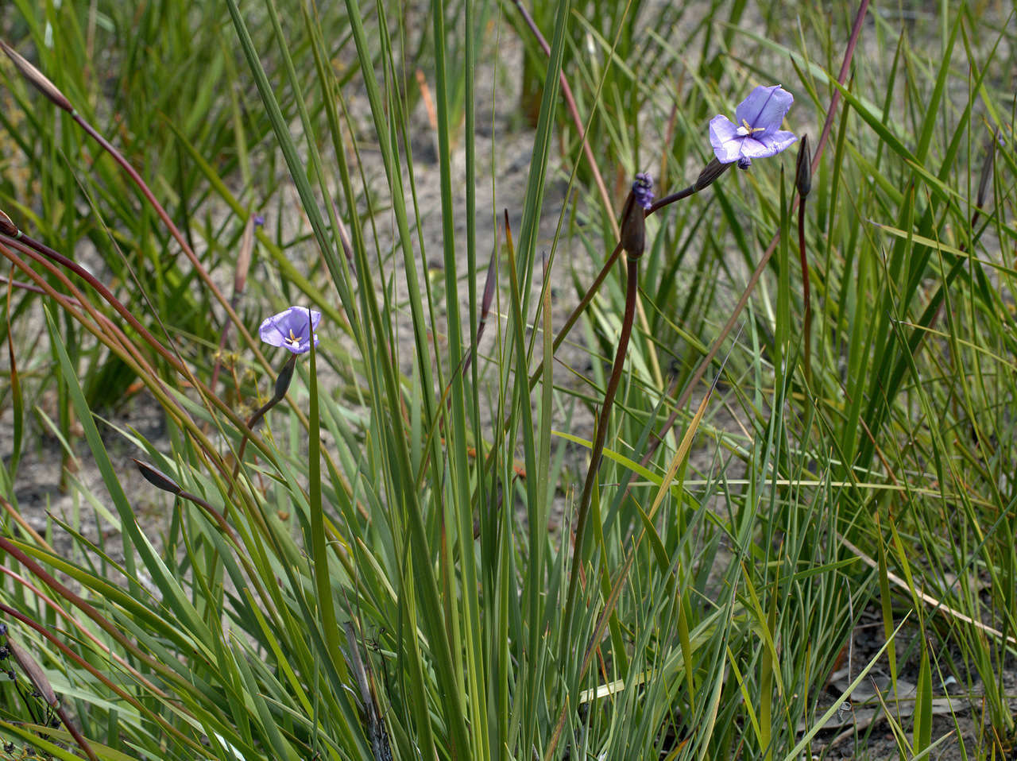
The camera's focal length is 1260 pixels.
Quick one: the dried seed pod at pixel (33,673) or the brown flower bud at pixel (987,170), which is farther out from the camera? The brown flower bud.
Looking at this photo, what's the depth of the flower stem at pixel (601,439)? Measure in millimeters. 497 millimeters.
Tell me how far it is between the flower stem at pixel (601,439) and the brown flower bud at pixel (987,170). Measure in millimeters. 326 millimeters.
Tell me the distance from the viewpoint to the purple flower at pixel (752,127). Measure in millimeters. 563 millimeters.
How far does point (749,124) lie from the point of view of this shot? Measure in millimeters. 558 millimeters.
